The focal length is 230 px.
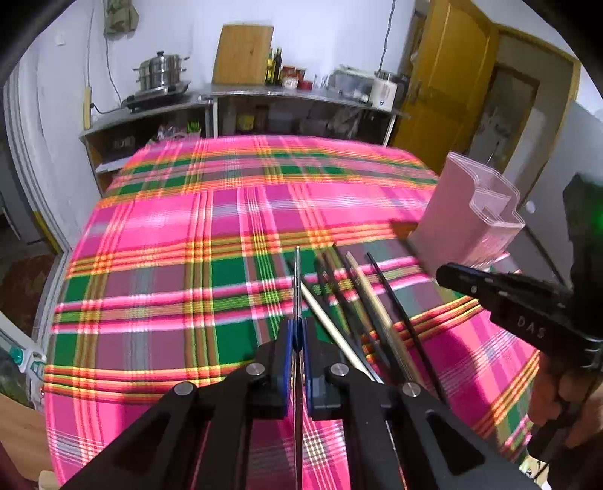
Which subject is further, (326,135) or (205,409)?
(326,135)

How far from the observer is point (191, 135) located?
0.931 metres

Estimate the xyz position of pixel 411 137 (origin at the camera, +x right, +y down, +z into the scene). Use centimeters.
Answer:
(79.1, -88.9, 131.5)

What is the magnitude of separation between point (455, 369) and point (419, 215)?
263 millimetres

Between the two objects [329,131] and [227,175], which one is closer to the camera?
[227,175]

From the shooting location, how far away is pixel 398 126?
123.7 cm

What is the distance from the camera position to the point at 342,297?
227 mm

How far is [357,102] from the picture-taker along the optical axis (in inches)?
40.39

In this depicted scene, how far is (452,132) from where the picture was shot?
1327mm

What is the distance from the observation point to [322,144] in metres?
0.505

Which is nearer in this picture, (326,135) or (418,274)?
(418,274)

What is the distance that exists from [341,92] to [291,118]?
14.96 inches

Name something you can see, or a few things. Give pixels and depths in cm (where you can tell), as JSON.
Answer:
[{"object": "plaid tablecloth", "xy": [169, 233], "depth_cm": 24.9}, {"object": "yellow door", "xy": [444, 75]}, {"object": "steamer pot", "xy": [162, 71]}, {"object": "metal counter", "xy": [264, 90], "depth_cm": 93.4}, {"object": "thin metal chopstick", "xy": [297, 279]}]

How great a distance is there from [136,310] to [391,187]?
0.444m

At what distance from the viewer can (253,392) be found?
70mm

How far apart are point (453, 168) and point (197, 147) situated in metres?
0.477

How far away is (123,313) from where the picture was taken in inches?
6.91

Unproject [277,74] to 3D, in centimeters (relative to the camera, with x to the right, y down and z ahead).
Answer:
(-13.1, -118.2, 108.6)
